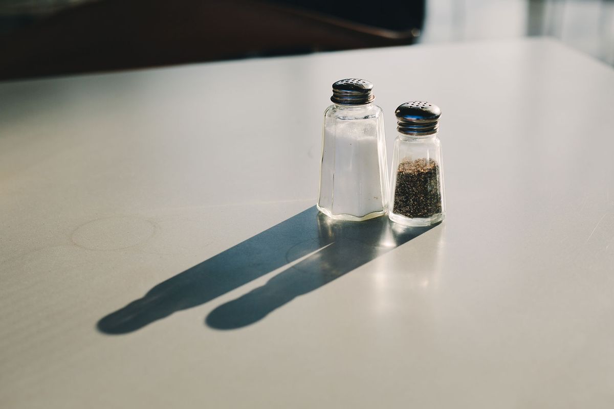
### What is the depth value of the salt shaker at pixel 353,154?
28.3in.

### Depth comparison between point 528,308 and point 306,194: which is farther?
Point 306,194.

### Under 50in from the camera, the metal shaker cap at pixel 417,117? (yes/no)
Yes.

